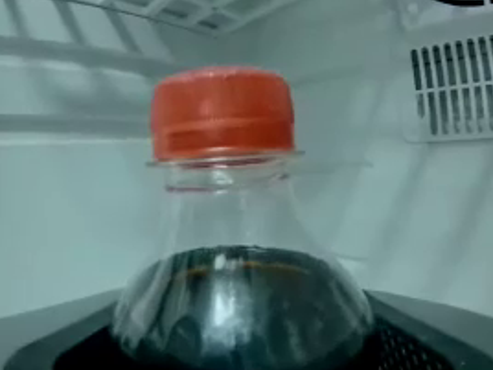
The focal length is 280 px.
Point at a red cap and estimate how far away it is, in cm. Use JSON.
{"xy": [216, 111], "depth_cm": 6.7}
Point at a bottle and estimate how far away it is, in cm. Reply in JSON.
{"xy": [243, 335], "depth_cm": 6.4}
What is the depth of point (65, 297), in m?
0.126
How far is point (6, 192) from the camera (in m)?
0.110
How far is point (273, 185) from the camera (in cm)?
7.6
